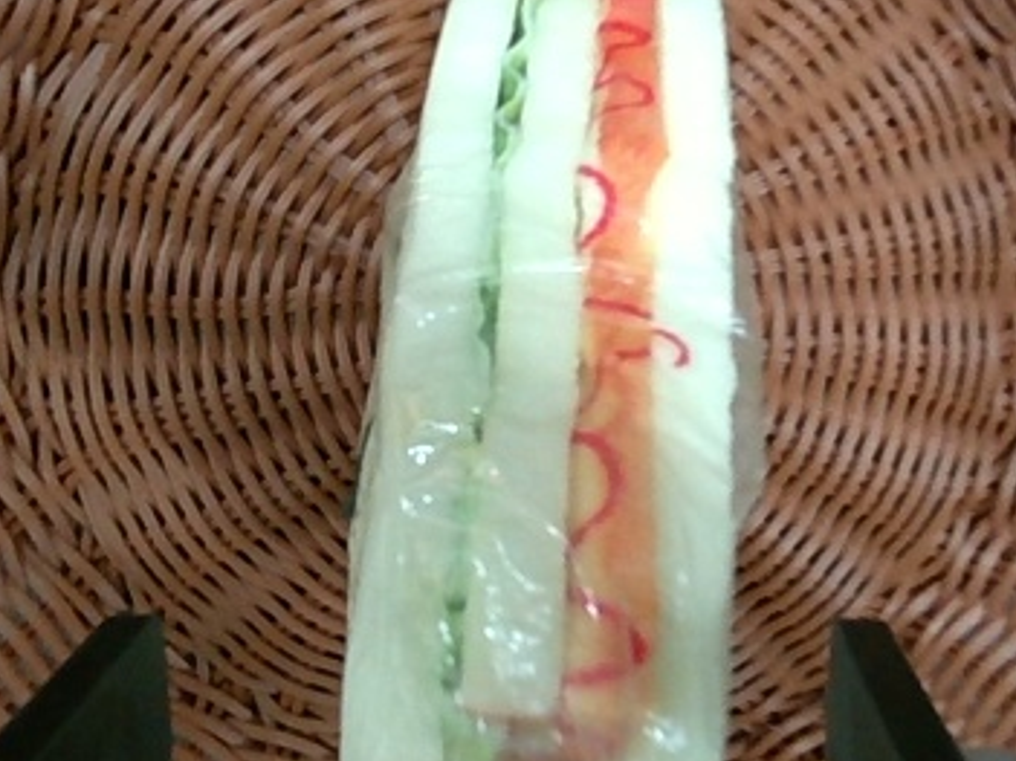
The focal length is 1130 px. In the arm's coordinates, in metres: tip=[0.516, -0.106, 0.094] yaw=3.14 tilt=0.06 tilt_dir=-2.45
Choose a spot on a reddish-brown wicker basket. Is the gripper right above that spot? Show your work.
Reddish-brown wicker basket: at (65, 62)
Going straight down, the gripper lands at: (506, 637)
Offset right in the image ≈ -0.091 m
Offset up in the image ≈ 0.089 m
Image right, in the arm's axes = (cos(yaw), sin(yaw)) = (cos(3.14), sin(3.14)) = (-1.000, 0.002)
Image up, in the arm's axes = (-sin(yaw), cos(yaw)) = (-0.002, -1.000)
Move = offset right × image right + offset up × image up = -0.091 × (-1.000, 0.002) + 0.089 × (-0.002, -1.000) = (0.091, -0.089) m
New position = tip + move = (0.516, -0.106) + (0.091, -0.089) = (0.607, -0.195) m
Distance to move = √(0.091² + (-0.089)²) = 0.127 m
Lined up (within 0.02 m)? 0.127 ≥ 0.02, so no
